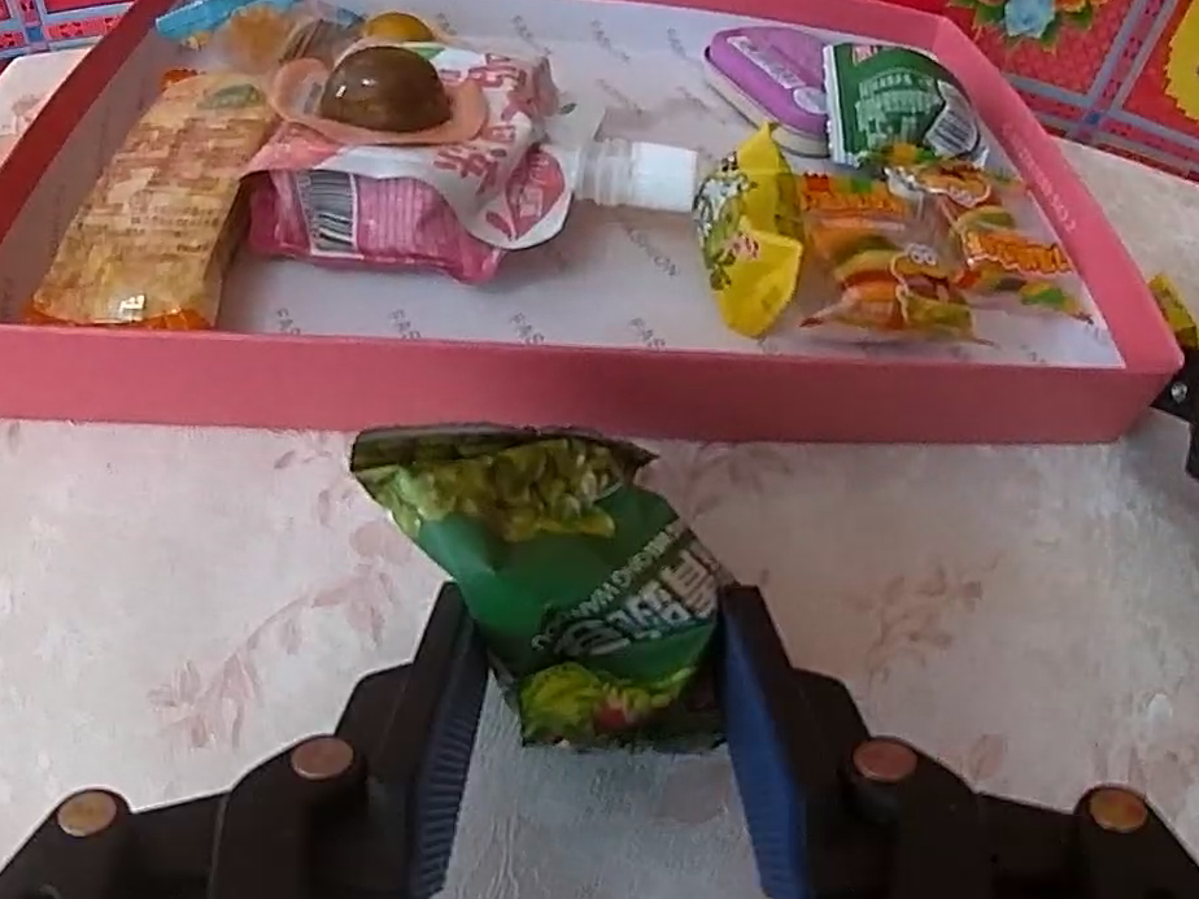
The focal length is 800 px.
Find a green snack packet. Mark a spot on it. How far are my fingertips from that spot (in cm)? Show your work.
Where the fingertips would meet: pixel (591, 609), depth ~ 13.1 cm
Green snack packet: pixel (593, 592), depth ~ 10.4 cm
Ahead = object depth - fingertip depth = 10.4 - 13.1 = -2.7 cm
Right of the fingertips ~ 0.0 cm
Down from the fingertips ~ -0.9 cm
Distance = sqrt(ahead**2 + right**2 + down**2) = sqrt((-2.7)**2 + 0.0**2 + (-0.9)**2) = 2.8 cm
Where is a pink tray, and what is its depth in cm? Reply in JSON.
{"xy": [283, 380], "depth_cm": 13.5}
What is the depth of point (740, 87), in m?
0.232
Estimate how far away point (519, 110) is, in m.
0.172
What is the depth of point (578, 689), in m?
0.103
